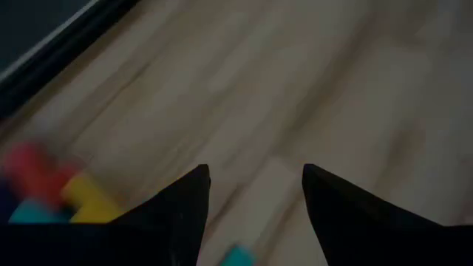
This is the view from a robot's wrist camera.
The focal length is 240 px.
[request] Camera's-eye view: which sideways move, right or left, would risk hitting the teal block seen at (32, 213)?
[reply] left
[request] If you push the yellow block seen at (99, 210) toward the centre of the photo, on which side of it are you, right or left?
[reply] left
